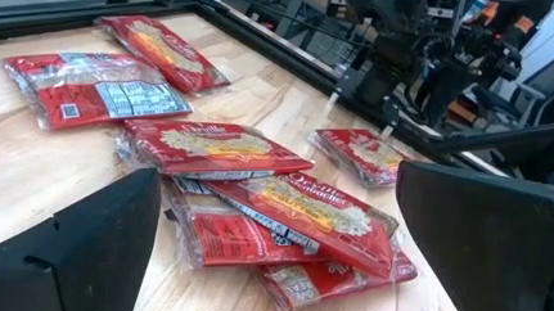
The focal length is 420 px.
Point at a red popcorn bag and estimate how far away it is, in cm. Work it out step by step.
Location: (142, 34)
Endpoints: (121, 16), (210, 88)
Size in the image = √((210 − 121)² + (88 − 16)²) = 114 px
Physical size ≈ 15.2 cm
Distance = focal length × physical size / size in the image = 420 × 15.2 / 114 = 56.0 cm
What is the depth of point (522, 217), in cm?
6.6
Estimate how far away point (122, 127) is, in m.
0.385
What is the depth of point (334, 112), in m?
0.699
